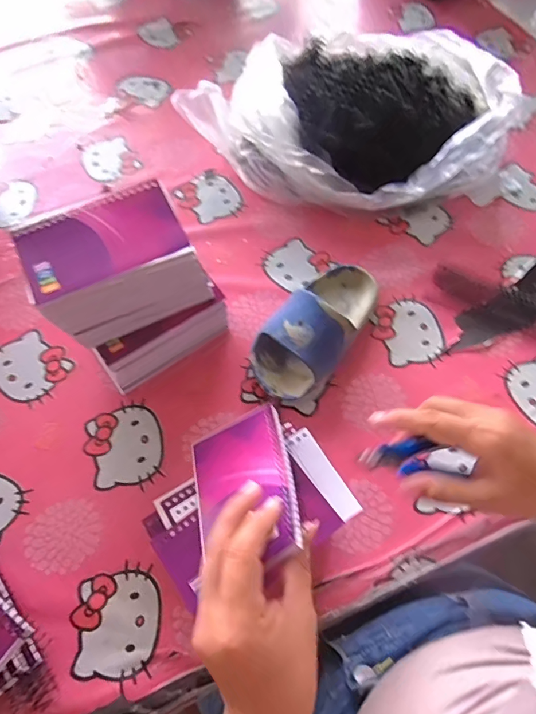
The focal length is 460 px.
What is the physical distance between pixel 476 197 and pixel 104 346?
472 millimetres

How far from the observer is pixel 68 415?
459mm

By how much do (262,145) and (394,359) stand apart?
0.301 meters

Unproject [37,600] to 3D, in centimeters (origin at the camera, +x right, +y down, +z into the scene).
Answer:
(-19.6, 20.7, 38.0)

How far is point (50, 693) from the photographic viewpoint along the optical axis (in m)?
0.350

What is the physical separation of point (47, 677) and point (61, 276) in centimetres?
32.1

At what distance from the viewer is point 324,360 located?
447 mm

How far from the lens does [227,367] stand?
0.486m

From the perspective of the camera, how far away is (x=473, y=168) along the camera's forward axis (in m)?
0.554

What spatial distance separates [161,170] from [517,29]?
0.633m

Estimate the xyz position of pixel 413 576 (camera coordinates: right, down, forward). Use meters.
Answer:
(0.124, 0.189, 0.391)

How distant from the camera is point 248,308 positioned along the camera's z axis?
0.517 meters

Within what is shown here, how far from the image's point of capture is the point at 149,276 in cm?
37.6

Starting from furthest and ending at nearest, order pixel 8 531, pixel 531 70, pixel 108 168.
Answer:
pixel 531 70 > pixel 108 168 > pixel 8 531

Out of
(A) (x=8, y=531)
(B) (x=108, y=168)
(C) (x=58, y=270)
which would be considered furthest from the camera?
(B) (x=108, y=168)

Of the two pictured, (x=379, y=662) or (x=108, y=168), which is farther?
(x=108, y=168)

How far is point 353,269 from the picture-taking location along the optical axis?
1.700ft

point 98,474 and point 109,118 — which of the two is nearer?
point 98,474

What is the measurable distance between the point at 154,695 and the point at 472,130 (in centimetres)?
63.0

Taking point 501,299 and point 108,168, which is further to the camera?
point 108,168

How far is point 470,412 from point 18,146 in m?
0.673

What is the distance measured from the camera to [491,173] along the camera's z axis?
22.46 inches

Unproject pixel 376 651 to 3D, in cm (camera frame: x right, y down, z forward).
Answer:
(8.2, 22.1, 34.0)
